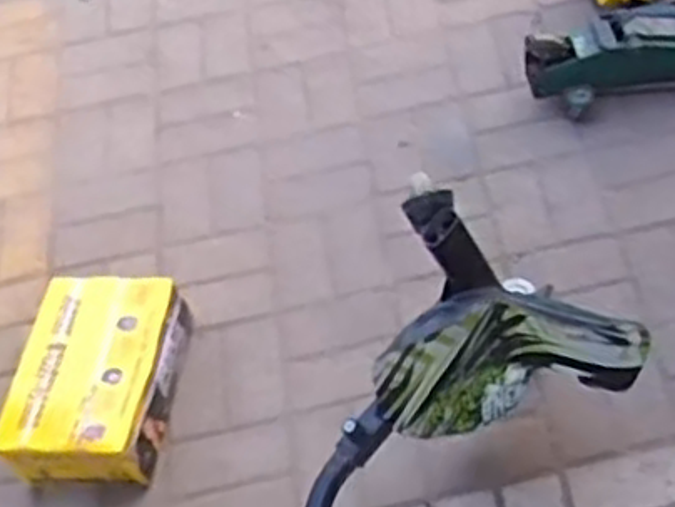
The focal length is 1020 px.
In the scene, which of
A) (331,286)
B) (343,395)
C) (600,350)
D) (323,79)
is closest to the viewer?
(600,350)

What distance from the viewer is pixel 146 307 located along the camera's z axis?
165.4 cm

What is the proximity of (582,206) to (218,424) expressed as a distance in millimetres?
688

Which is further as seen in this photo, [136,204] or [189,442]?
[136,204]

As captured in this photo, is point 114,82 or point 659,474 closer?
point 659,474

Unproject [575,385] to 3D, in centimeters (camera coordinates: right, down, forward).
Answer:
(36.0, 20.1, 151.4)

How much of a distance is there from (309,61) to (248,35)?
161mm

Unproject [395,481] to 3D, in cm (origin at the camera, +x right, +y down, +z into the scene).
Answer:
(8.6, 33.5, 150.6)

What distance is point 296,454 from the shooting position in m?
1.58

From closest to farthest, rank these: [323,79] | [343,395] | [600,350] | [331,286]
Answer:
[600,350], [343,395], [331,286], [323,79]

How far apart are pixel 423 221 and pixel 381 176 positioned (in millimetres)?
566

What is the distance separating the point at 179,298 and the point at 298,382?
0.828 feet

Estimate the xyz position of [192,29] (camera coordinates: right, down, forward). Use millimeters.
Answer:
(-282, -450, 2157)

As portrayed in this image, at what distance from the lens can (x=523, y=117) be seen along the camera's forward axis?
5.972ft

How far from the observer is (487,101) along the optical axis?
186.1 centimetres

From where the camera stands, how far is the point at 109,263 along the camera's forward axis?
185.6 centimetres

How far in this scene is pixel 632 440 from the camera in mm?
1464

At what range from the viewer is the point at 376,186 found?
72.93 inches

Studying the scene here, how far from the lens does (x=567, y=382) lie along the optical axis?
150.9cm

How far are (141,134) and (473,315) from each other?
36.10 inches

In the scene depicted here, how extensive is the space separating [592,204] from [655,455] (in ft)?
1.51

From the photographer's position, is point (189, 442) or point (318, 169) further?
point (318, 169)

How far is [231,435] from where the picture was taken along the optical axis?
1.61 meters
